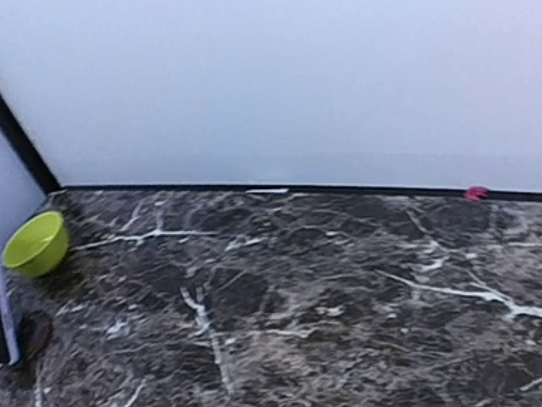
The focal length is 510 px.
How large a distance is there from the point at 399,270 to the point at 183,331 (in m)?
0.234

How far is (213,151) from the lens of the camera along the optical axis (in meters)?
0.714

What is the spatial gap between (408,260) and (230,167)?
319 millimetres

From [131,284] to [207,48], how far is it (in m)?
0.303

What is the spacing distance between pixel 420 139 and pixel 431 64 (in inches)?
3.73

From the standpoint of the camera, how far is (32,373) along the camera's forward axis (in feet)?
1.839

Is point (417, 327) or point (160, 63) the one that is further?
point (160, 63)

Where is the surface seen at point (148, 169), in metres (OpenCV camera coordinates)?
(-0.199, -0.056, 0.809)

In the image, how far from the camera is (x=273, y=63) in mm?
572

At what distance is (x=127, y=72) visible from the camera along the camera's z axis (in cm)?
68.2

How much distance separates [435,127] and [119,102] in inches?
17.84

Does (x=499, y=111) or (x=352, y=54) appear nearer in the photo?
(x=499, y=111)

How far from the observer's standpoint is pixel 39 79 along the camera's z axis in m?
0.774

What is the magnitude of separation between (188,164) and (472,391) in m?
0.527

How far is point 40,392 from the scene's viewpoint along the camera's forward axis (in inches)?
20.79

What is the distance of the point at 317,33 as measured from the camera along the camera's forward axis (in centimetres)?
52.0

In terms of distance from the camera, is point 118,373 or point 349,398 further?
point 118,373

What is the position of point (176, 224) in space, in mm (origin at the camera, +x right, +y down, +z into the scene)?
(-129, 27, 687)

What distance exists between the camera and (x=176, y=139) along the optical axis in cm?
73.1

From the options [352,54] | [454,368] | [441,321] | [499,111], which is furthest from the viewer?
[352,54]

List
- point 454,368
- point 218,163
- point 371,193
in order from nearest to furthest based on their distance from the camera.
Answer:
point 454,368 < point 371,193 < point 218,163

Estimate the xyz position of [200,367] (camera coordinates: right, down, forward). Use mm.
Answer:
(-72, 160, 482)

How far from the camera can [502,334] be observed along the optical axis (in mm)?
391
